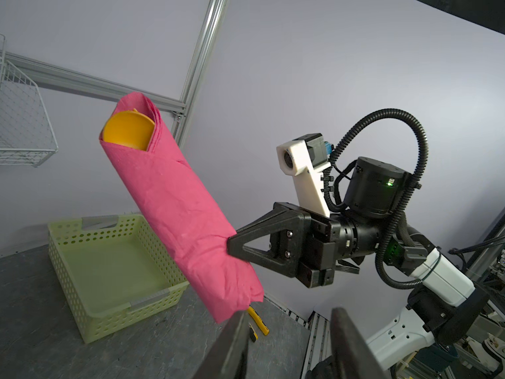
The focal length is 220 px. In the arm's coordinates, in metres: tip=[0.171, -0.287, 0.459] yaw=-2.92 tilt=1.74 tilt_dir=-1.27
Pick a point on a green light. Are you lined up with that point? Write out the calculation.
Green light: at (390, 183)
Spot straight below the gripper: below the picture
Error right in the picture ≈ 0.106 m
Error up in the picture ≈ 0.174 m
Picture right, in the arm's axes = (cos(yaw), sin(yaw)) = (cos(-2.92), sin(-2.92)) = (-0.976, -0.220)
Picture up, in the arm's axes = (-sin(yaw), cos(yaw)) = (0.220, -0.976)
Move = error right * picture right + error up * picture up = 0.106 * (-0.976, -0.220) + 0.174 * (0.220, -0.976) = (-0.065, -0.193) m
Target = tip + move = (0.171, -0.287) + (-0.065, -0.193) = (0.106, -0.480) m
Distance to move = sqrt((-0.065)^2 + (-0.193)^2) = 0.204 m
Lined up (within 0.02 m)? 0.204 >= 0.02, so no
